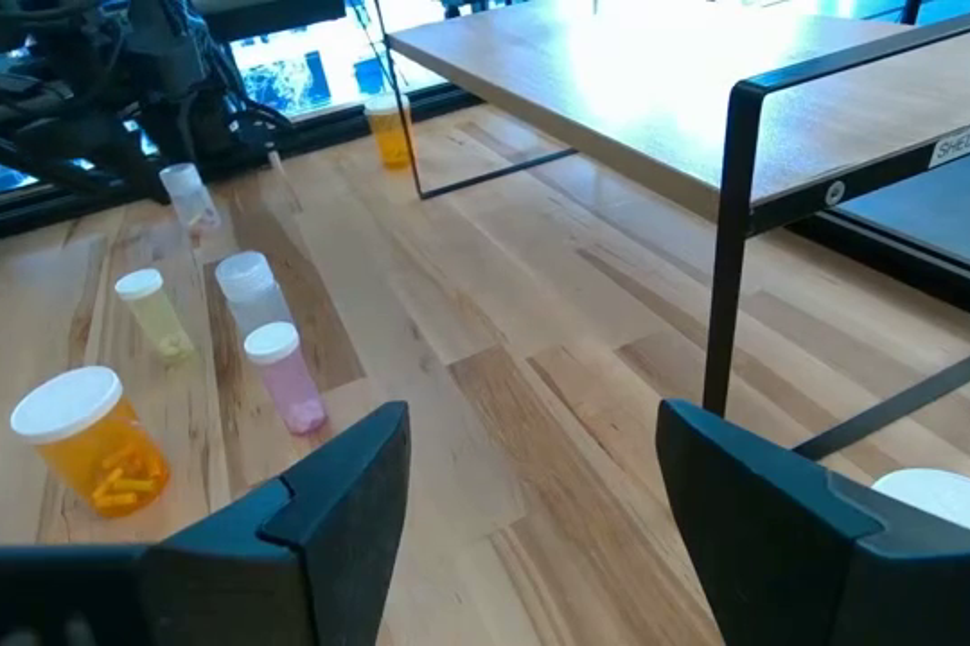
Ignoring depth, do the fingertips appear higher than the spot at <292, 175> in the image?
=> No.
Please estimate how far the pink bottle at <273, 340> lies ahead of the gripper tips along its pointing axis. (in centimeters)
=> That'd be 17.7 centimeters.
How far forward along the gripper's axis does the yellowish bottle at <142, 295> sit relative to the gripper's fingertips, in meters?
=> Around 0.248 meters forward.
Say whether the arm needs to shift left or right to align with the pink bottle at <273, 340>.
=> For the pink bottle at <273, 340>, it's left.
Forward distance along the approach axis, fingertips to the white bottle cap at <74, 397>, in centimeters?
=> Approximately 14.4 centimeters.
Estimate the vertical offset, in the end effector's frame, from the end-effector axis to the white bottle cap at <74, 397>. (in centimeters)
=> It's 7.0 centimeters down.
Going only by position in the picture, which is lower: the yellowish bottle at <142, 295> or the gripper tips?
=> The gripper tips are lower in the picture.
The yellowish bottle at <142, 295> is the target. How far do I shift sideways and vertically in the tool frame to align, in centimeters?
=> Go 22.6 centimeters left and 5.3 centimeters down.
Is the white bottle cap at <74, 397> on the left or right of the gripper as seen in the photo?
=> Left, no doubt.
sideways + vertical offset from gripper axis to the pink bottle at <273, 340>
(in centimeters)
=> The gripper should go 11.9 centimeters left and 5.4 centimeters down.
